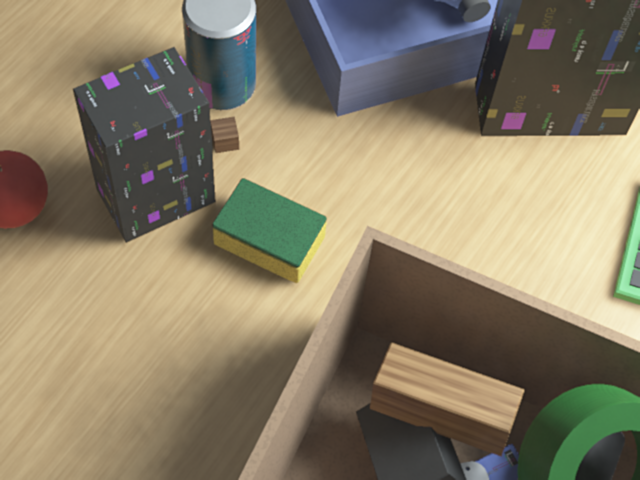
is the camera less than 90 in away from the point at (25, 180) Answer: Yes
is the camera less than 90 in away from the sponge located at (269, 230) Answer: Yes
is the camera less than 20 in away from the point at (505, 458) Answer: No
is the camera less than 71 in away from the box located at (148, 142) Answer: Yes
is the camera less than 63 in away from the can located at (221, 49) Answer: Yes
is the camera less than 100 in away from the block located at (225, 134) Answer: Yes
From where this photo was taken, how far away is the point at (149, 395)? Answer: About 39.9 in
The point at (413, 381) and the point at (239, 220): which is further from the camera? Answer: The point at (239, 220)
